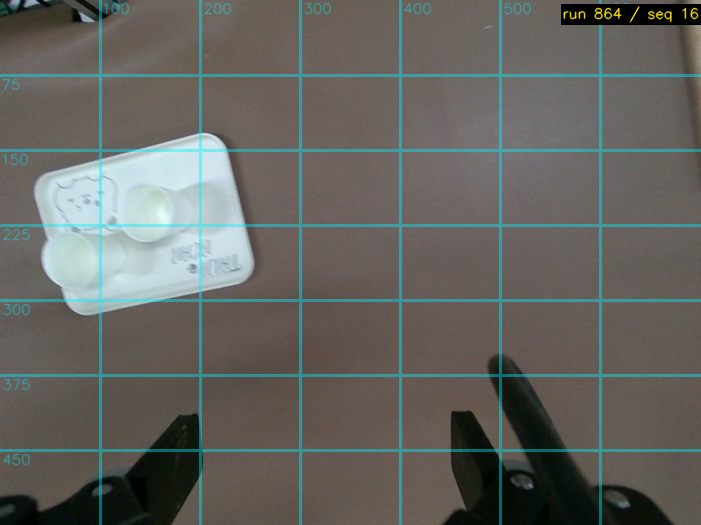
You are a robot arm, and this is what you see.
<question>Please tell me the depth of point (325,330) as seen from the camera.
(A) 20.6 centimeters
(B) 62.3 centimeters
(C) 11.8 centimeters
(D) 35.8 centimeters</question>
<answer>B</answer>
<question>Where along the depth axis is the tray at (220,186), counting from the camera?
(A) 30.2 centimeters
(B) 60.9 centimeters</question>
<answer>B</answer>
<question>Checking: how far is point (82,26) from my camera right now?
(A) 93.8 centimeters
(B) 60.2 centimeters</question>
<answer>B</answer>
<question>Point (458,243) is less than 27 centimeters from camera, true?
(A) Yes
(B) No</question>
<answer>B</answer>
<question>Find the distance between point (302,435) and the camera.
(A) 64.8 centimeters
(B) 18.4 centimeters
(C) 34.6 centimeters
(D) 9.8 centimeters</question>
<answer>A</answer>
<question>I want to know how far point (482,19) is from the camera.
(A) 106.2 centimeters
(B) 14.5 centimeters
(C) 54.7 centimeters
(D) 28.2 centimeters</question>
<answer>C</answer>
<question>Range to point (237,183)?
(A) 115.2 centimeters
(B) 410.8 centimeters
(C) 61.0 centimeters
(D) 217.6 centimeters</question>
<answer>C</answer>
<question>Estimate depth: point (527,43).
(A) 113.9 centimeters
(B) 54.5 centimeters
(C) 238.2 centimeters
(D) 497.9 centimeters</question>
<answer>B</answer>
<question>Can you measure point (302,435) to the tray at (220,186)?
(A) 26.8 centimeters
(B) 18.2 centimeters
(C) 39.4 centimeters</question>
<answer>C</answer>
